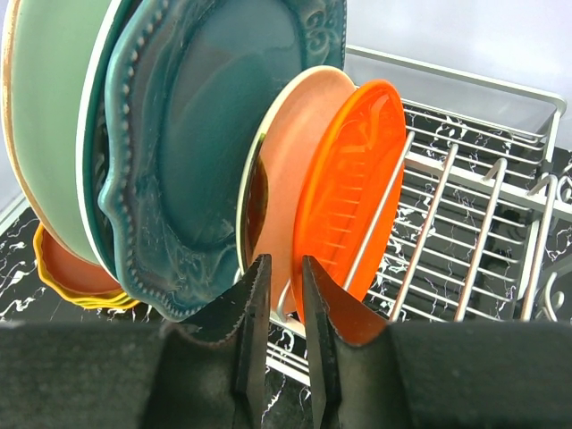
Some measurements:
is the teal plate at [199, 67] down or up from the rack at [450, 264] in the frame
up
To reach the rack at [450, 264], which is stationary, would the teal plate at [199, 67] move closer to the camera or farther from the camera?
farther
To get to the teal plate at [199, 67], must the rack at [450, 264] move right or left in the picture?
left
